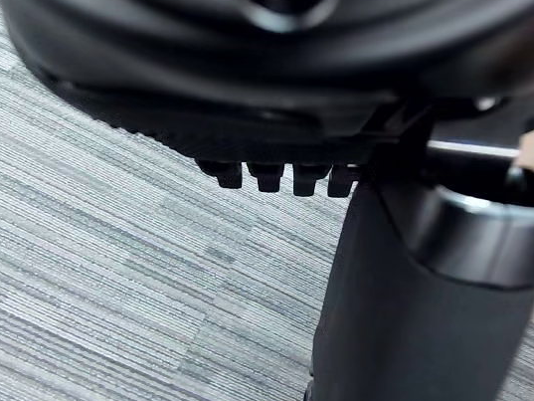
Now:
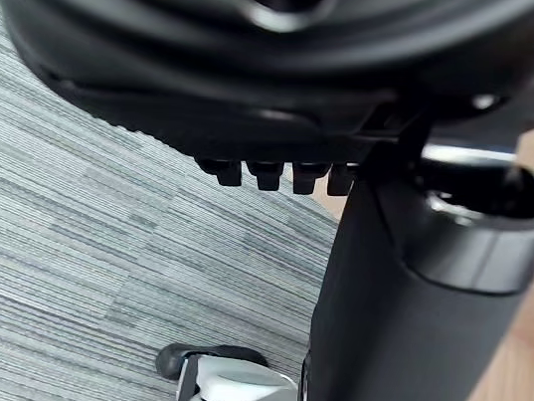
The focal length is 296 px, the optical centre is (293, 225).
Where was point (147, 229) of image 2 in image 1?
[224, 264]
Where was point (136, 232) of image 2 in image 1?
[213, 268]
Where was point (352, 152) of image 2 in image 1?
on the gripper
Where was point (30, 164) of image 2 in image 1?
[107, 195]
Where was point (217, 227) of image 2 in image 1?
[298, 261]
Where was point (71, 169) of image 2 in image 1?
[148, 199]
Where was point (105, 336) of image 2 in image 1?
[178, 394]
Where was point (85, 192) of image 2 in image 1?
[161, 224]
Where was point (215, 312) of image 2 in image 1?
[299, 367]
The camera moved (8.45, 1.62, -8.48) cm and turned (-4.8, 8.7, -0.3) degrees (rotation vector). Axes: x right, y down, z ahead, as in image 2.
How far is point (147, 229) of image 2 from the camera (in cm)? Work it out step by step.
Same point in image 1: (224, 264)
Lens distortion: small
Without the rotation = (224, 264) rotated by (4.8, -8.7, 0.3) degrees = (175, 240)
Disparity in x = 175 - 147 = 28 px
Pixels from centre = 175 - 293 = -118 px
Depth = (focal length * move right - pixels from centre * move ahead) / disparity = (296 * 8.45 - (-118) * (-8.48)) / 28 = (2501.2 - 1000.64) / 28 = 1500.56 / 28 = 53.6 cm
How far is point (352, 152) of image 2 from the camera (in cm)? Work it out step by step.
Same point in image 1: it moves with the camera, so can't triangulate
Estimated depth ~ 6.2 cm
